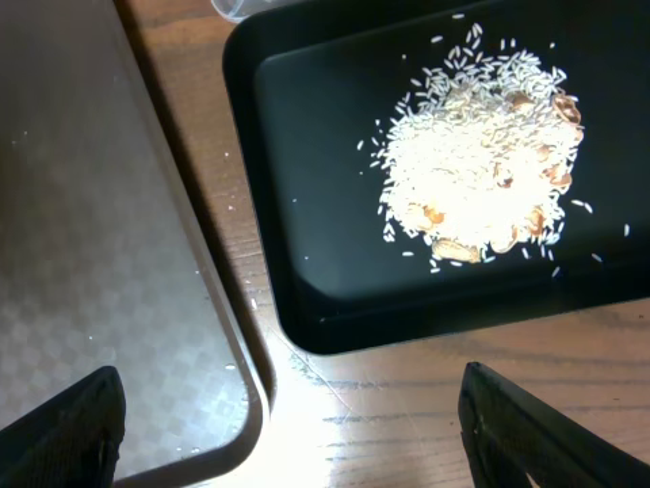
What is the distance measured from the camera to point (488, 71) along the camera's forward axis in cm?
26.4

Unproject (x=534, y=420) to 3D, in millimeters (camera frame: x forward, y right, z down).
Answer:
(72, 33, 28)

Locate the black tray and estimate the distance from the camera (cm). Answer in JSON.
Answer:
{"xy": [301, 204], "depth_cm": 27.4}

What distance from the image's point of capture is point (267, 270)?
25.4 centimetres

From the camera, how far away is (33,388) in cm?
28.8

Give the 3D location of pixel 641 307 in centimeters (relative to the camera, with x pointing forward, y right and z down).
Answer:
(28.1, 18.8, 3.8)

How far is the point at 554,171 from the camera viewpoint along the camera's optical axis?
26.8 cm

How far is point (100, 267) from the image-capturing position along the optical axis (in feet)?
0.913

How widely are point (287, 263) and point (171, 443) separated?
0.148m

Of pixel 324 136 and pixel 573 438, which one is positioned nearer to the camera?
pixel 573 438

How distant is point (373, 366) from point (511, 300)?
9.2cm

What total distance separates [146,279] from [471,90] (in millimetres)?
232

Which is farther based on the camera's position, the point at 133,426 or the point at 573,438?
the point at 133,426

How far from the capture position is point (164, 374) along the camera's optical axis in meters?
0.285

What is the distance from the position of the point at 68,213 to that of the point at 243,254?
12.0cm

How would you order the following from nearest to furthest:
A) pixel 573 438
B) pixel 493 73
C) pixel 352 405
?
pixel 573 438
pixel 493 73
pixel 352 405

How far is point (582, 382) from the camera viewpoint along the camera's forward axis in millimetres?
286

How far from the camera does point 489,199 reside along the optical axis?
0.268m
